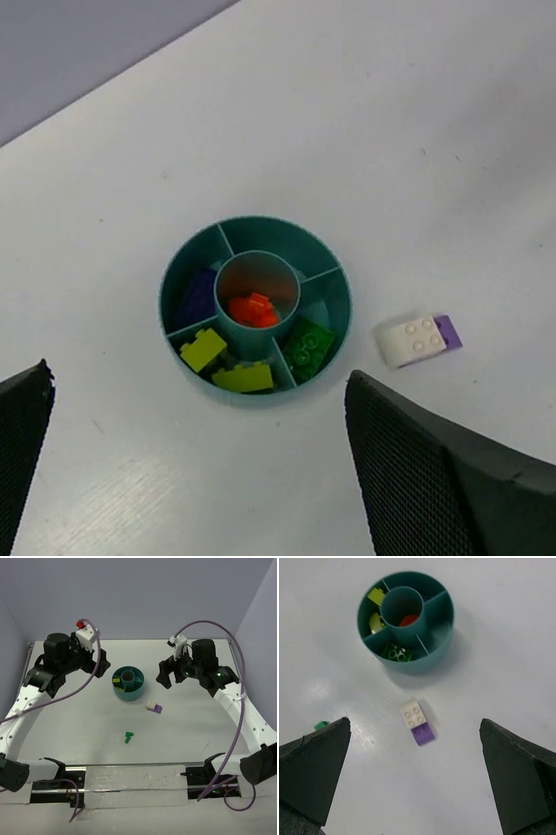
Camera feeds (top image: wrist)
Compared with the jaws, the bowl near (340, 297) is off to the right.
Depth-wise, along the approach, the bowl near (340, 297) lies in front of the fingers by 194 mm.
